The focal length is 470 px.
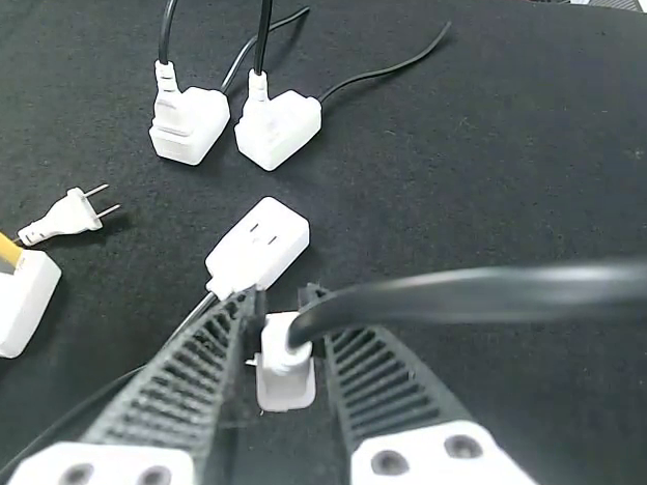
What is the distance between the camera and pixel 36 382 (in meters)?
0.209

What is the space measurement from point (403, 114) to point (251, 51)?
12.2 cm

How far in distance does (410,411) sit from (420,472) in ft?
0.046

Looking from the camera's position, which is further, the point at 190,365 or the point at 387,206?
the point at 387,206

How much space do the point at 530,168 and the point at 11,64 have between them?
0.358m

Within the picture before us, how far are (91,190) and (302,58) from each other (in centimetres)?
16.6

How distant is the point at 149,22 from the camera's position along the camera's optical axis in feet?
1.176

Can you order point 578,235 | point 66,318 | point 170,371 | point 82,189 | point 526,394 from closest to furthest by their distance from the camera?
point 170,371 → point 526,394 → point 66,318 → point 578,235 → point 82,189

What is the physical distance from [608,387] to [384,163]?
6.15 inches

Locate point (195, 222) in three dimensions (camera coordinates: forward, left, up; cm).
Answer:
(25.5, 7.0, 1.1)

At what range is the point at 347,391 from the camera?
9.6 cm

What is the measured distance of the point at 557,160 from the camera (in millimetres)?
276

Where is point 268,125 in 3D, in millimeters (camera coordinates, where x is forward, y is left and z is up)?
(255, 30, 64)

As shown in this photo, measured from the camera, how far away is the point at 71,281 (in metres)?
0.237

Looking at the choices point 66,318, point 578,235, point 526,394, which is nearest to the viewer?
point 526,394

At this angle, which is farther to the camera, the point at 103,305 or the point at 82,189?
the point at 82,189

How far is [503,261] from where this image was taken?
24.0 centimetres

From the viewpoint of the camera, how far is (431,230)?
25.1 cm

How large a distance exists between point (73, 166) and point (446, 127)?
0.227 metres

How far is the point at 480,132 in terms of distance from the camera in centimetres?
28.9

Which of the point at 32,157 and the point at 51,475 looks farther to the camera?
the point at 32,157

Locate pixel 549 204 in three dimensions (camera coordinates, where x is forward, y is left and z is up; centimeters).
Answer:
(25.9, -12.2, 2.1)

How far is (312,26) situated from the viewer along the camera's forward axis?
35.2 centimetres
